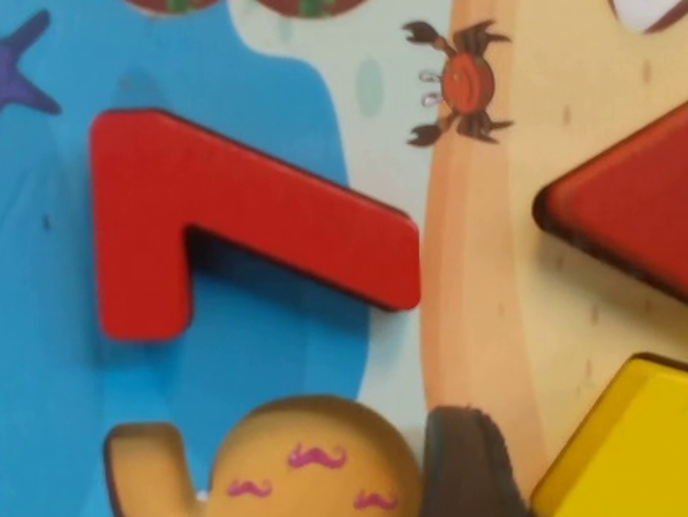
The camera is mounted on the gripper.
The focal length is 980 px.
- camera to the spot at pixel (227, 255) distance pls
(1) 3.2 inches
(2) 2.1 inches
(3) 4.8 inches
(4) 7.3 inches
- 3
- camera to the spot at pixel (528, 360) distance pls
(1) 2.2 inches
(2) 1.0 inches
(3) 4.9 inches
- 3
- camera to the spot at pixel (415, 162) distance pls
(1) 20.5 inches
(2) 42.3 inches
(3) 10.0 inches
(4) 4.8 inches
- 4
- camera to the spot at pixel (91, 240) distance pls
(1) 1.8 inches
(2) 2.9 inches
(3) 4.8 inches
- 3
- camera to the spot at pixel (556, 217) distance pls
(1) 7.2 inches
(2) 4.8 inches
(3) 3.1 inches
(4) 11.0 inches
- 2
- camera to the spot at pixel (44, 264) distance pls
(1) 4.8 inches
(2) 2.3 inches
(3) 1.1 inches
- 1
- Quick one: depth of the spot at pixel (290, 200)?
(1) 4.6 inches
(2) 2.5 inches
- 1
